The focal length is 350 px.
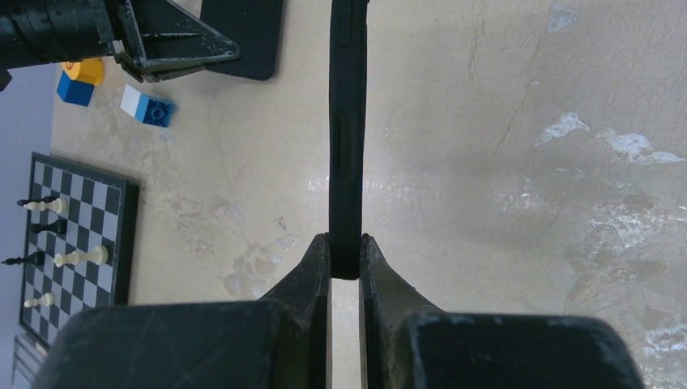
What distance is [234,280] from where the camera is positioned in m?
0.376

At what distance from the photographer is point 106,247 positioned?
1.559 feet

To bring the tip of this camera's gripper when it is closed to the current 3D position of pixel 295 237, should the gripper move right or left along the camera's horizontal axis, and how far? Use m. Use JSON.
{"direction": "left", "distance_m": 0.050}

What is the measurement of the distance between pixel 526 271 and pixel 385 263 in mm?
165

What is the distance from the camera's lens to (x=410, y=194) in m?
0.276

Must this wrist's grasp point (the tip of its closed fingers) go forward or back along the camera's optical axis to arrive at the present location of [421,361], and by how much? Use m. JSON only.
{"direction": "back", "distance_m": 0.111}

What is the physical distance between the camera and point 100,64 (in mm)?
522

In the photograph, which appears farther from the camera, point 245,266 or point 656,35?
point 245,266

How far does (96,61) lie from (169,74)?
0.295 m

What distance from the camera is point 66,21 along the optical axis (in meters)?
0.271

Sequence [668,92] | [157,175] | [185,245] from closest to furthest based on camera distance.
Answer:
[668,92]
[185,245]
[157,175]

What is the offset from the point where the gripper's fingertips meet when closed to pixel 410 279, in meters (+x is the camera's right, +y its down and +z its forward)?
(0.049, 0.036, 0.128)

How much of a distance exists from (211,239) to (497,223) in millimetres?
303

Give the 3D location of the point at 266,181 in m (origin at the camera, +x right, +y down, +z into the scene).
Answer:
(-0.083, -0.017, 0.353)

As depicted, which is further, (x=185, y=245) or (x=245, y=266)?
(x=185, y=245)

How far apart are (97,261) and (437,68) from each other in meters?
0.489

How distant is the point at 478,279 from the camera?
0.250 metres

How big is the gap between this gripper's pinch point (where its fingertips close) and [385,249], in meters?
0.143

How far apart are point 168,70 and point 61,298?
1.496 ft

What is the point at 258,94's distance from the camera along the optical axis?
35.9cm

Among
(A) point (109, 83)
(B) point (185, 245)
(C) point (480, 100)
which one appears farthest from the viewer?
(A) point (109, 83)

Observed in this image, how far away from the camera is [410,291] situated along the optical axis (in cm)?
8.9

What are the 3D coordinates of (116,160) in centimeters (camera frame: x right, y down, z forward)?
(-33.8, -5.7, 50.3)

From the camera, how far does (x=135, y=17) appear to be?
0.284 meters

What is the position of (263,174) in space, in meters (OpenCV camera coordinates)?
(-0.087, -0.025, 0.355)

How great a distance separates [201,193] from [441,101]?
0.287 metres

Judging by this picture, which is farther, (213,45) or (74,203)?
(74,203)
